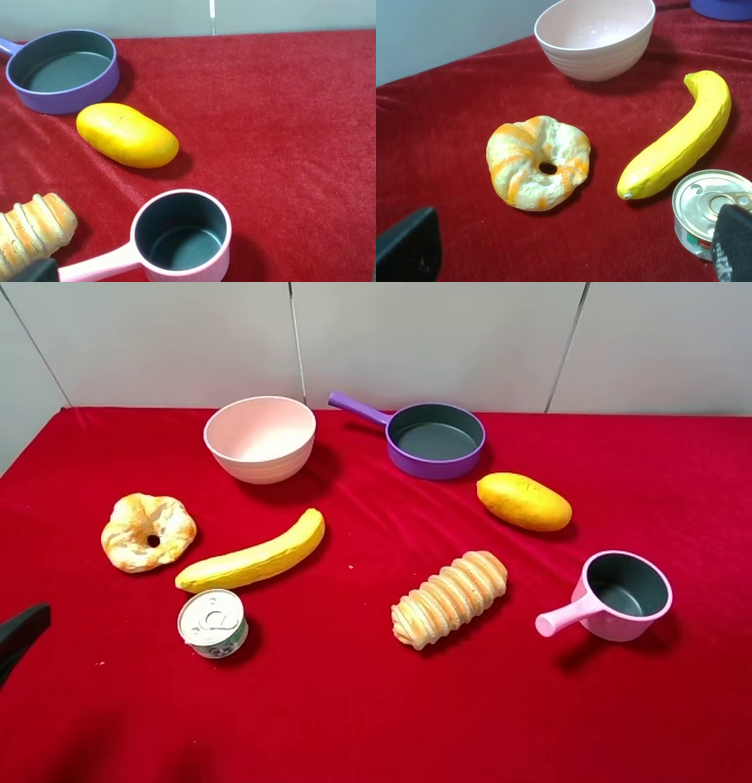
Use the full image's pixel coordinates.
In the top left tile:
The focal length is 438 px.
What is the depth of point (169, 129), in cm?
53.8
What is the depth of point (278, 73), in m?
0.596
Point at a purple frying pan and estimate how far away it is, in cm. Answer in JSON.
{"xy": [62, 70], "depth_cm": 62.0}
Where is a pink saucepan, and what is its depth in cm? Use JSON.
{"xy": [181, 242], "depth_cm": 43.1}
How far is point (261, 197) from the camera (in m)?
0.464
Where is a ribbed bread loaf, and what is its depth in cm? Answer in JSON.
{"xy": [15, 242], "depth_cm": 40.4}
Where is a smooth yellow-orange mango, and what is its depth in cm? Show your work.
Pixel: (128, 136)
Opposite edges: (82, 109), (169, 161)
Span in the image = sqrt((169 - 82)^2 + (161 - 109)^2) = 101 px
True span: about 11.4 cm
Depth = focal length * true span / span in the image = 438 * 11.4 / 101 = 49.4 cm
